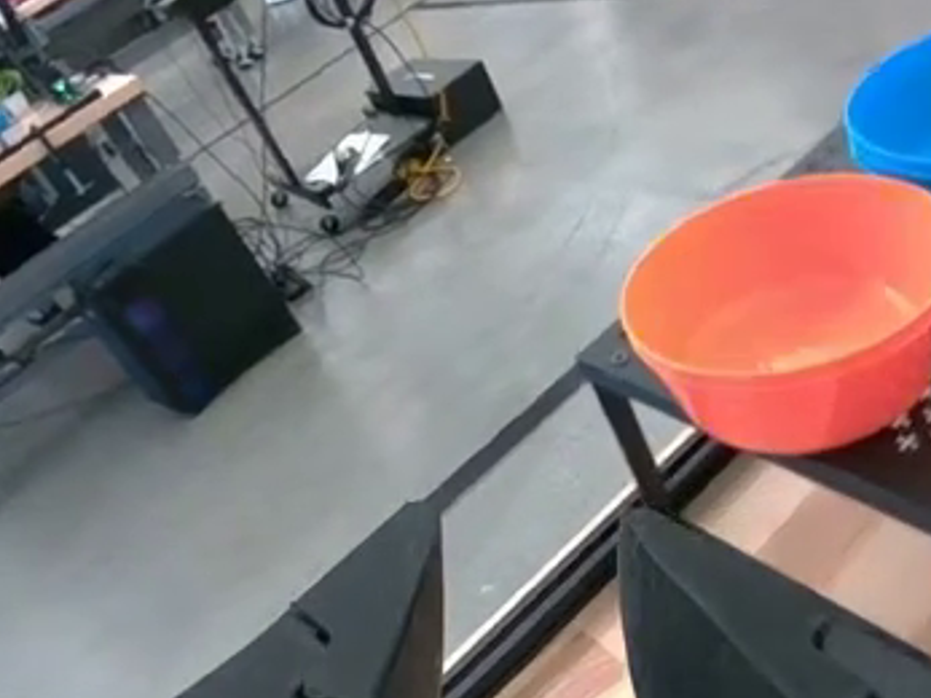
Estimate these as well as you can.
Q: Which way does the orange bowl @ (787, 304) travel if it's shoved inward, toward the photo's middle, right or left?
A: left
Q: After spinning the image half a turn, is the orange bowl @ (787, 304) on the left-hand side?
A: yes
